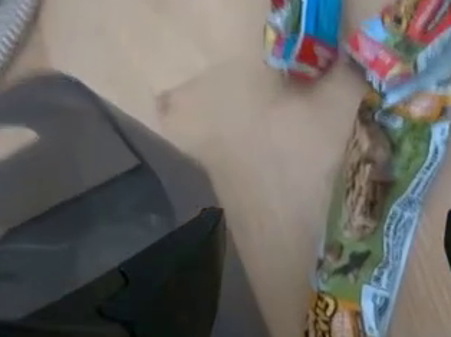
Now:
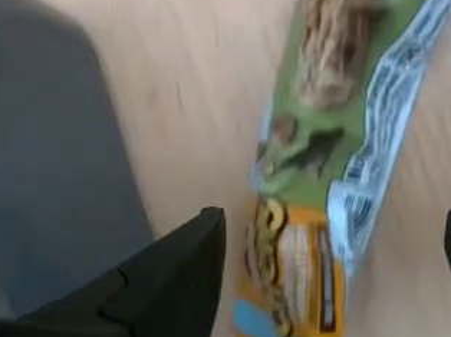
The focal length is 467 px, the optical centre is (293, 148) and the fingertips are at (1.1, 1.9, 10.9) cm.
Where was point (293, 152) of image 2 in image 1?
[340, 265]
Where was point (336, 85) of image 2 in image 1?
[365, 224]
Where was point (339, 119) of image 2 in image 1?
[367, 245]
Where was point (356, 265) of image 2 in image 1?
out of view
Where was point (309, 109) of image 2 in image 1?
[349, 239]
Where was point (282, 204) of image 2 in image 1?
[333, 298]
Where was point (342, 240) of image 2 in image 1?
[371, 322]
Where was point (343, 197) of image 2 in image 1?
[371, 294]
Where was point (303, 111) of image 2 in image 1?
[346, 240]
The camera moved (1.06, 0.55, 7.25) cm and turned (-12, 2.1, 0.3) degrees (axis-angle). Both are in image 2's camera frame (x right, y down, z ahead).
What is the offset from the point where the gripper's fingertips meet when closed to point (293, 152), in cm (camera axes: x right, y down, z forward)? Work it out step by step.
Match in image 1: (340, 265)
Lens distortion: small
With the camera's turn undone = (340, 265) rotated by (12, -2.1, -0.3) degrees = (322, 164)
Disparity in x = 322 − 293 = 29 px
Pixels from centre = 322 − 293 = 29 px
Depth = (focal length × move right − pixels from centre × move ahead) ÷ disparity = (467 × 1.06 − 29 × 7.25) ÷ 29 = (495.02 − 210.25) ÷ 29 = 284.77 ÷ 29 = 9.8 cm
Right of the camera = (x − centre x) × depth ÷ focal length = (293 − 293) × 9.8 ÷ 467 = 0.0 cm
Down from the camera = (y − centre y) × depth ÷ focal length = (152 − 148) × 9.8 ÷ 467 = 0.1 cm
Offset = (right, down, depth) − fingertips = (0.0, 0.1, 9.8) − (1.1, 1.9, 10.9) = (-1.1, -1.8, -1.1) cm
Would closing now pinch that exact spot? no
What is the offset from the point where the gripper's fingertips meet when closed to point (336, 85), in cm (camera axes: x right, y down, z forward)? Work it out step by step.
Match in image 1: (365, 224)
Lens distortion: small
With the camera's turn undone = (365, 224) rotated by (12, -2.1, -0.3) degrees = (347, 125)
Disparity in y = 125 − 85 = 40 px
Pixels from centre = 125 − 148 = -23 px
Depth = (focal length × move down − pixels from centre × move ahead) ÷ disparity = (467 × 0.55 − (-23) × 7.25) ÷ 40 = (256.85 − (-166.75)) ÷ 40 = 423.6 ÷ 40 = 10.6 cm
Right of the camera = (x − centre x) × depth ÷ focal length = (336 − 293) × 10.6 ÷ 467 = 1.0 cm
Down from the camera = (y − centre y) × depth ÷ focal length = (85 − 148) × 10.6 ÷ 467 = -1.4 cm
Offset = (right, down, depth) − fingertips = (1.0, -1.4, 10.6) − (1.1, 1.9, 10.9) = (-0.1, -3.3, -0.3) cm
Would closing now pinch that exact spot? no
